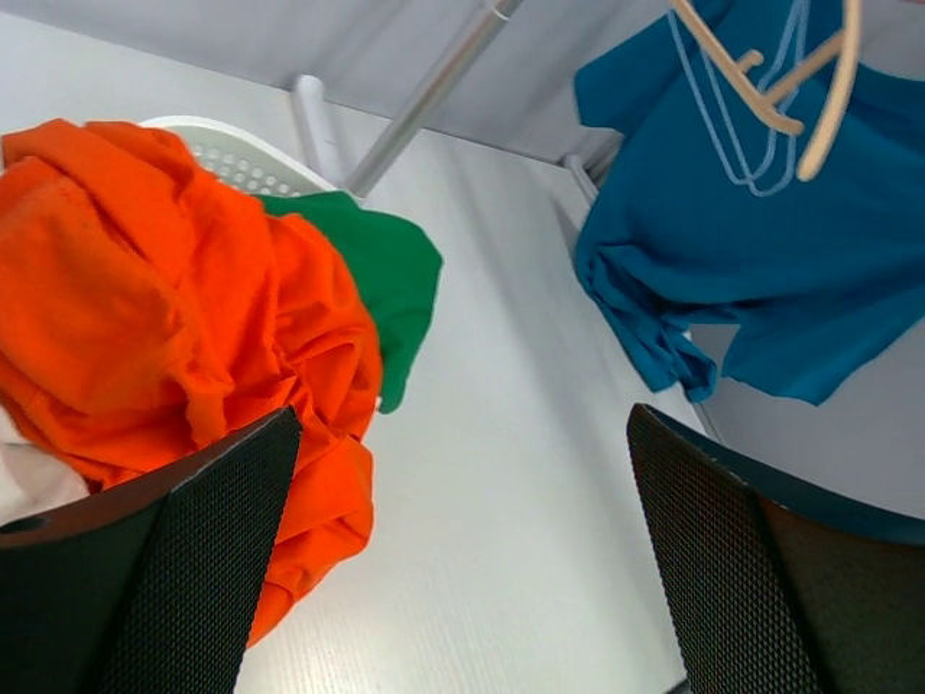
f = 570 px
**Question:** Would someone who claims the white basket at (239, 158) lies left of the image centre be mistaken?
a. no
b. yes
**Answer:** a

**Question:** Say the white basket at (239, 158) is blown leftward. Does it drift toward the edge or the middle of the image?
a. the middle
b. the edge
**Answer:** b

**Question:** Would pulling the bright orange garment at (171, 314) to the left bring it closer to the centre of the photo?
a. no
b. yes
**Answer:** a

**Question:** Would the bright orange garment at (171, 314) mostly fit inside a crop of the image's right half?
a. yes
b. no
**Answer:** b

